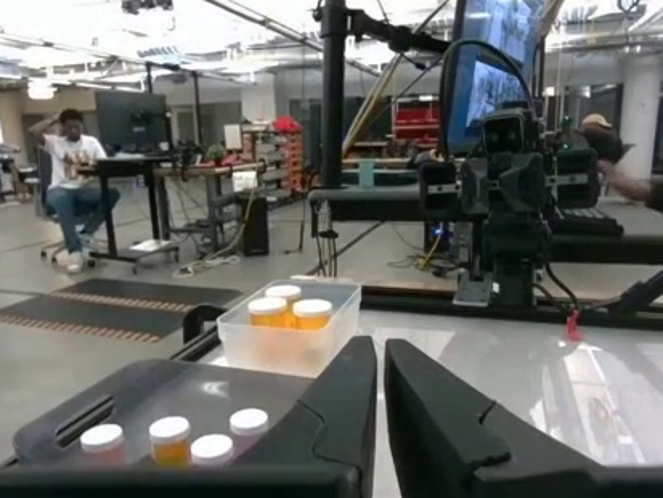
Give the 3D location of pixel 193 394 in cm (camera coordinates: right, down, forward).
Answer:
(-11.6, 12.2, 43.1)

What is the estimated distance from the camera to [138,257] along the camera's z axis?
3725 millimetres

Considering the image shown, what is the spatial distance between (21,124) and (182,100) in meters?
1.528

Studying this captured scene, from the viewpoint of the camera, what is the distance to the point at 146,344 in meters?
2.488

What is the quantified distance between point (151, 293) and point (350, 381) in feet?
10.675

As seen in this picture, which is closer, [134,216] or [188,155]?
[188,155]

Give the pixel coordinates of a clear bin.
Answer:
(286,336)

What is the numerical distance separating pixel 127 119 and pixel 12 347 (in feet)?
6.059

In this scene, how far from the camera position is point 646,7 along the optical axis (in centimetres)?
391.7

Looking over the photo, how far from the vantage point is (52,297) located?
3221 millimetres

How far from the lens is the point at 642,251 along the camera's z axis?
66.9 cm

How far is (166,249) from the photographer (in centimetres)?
380.1

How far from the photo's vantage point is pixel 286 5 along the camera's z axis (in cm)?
433.7

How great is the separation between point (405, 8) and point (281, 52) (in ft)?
3.897

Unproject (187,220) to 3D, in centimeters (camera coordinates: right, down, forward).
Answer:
(-112.2, -21.5, 405.2)

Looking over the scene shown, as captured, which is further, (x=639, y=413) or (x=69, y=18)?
(x=69, y=18)

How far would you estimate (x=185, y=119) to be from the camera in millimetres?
4768
